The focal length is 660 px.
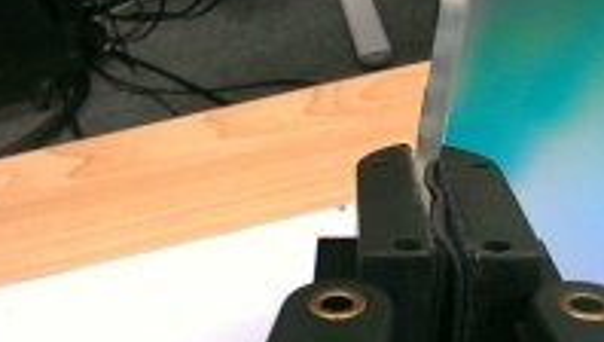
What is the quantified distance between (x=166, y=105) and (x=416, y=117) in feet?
3.746

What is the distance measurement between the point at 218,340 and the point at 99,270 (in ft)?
0.204

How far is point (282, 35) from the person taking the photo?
60.46 inches

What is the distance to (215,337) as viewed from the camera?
242 millimetres

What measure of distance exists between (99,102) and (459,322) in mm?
1451

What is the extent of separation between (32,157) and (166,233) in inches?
3.80

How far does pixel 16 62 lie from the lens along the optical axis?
53.70 inches

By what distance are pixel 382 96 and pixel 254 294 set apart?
0.139 m

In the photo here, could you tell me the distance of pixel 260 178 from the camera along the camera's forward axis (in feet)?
1.045

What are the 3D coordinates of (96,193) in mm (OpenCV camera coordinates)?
(-97, 12, 329)

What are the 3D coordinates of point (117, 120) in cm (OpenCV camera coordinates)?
(-36.9, -9.9, 140.8)

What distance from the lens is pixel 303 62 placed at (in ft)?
4.781

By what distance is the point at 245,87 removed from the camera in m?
1.432

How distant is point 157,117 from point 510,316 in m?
1.352

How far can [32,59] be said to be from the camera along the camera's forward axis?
4.499ft

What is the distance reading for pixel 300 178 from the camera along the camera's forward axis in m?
0.314

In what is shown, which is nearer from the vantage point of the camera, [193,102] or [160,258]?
[160,258]

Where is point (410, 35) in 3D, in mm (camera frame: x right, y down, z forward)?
(237, -290, 1439)

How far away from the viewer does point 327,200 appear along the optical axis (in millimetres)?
303
